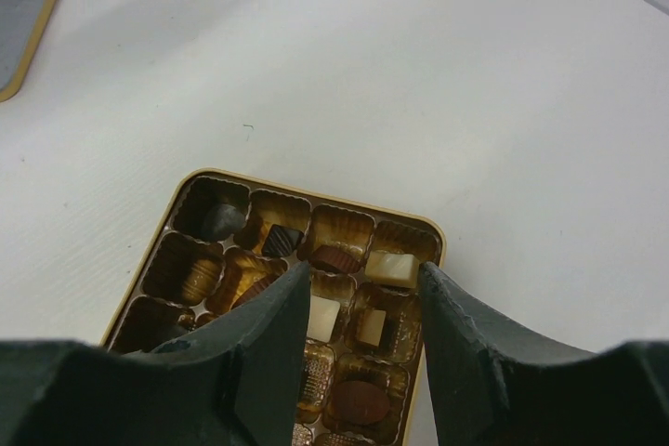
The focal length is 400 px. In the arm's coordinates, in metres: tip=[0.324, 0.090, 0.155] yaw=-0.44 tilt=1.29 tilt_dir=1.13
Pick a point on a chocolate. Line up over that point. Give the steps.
Chocolate: pixel (360, 400)
Where the gripper would land: (362, 323)
Gap right in the image ≈ -0.001 m
Gap up in the image ≈ -0.046 m
Image right, in the arm's axes = (cos(yaw), sin(yaw)) = (cos(-0.44), sin(-0.44)) = (0.905, -0.426)
Image up, in the arm's axes = (-sin(yaw), cos(yaw)) = (0.426, 0.905)
Move = gap right · image right + gap up · image up = -0.001 · (0.905, -0.426) + (-0.046) · (0.426, 0.905) = (-0.021, -0.041) m
New position = tip + move = (0.324, 0.090) + (-0.021, -0.041) = (0.303, 0.049) m
Distance to move = √((-0.021)² + (-0.041)²) = 0.046 m
Already lined up (within 0.02 m)? 0.046 ≥ 0.02, so no
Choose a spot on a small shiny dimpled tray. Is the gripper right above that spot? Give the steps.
Small shiny dimpled tray: pixel (245, 227)
Where the gripper would land: (362, 323)
Gap right in the image ≈ -0.077 m
Gap up in the image ≈ 0.060 m
Image right, in the arm's axes = (cos(yaw), sin(yaw)) = (cos(-0.44), sin(-0.44)) = (0.905, -0.426)
Image up, in the arm's axes = (-sin(yaw), cos(yaw)) = (0.426, 0.905)
Move = gap right · image right + gap up · image up = -0.077 · (0.905, -0.426) + 0.060 · (0.426, 0.905) = (-0.044, 0.087) m
New position = tip + move = (0.324, 0.090) + (-0.044, 0.087) = (0.280, 0.177) m
Distance to move = √((-0.044)² + 0.087²) = 0.097 m
Lined up (within 0.02 m)? 0.097 ≥ 0.02, so no
